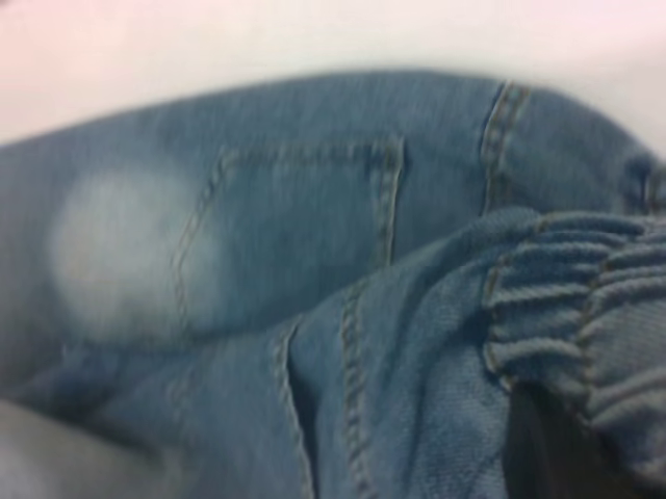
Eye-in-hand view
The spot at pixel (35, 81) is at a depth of 43.4 cm.
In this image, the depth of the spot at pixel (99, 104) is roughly 38.9 cm.
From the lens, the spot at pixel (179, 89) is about 34.8 cm away.
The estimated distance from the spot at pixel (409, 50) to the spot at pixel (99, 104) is 21.3 cm.
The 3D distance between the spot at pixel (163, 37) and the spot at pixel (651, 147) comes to 26.3 cm.
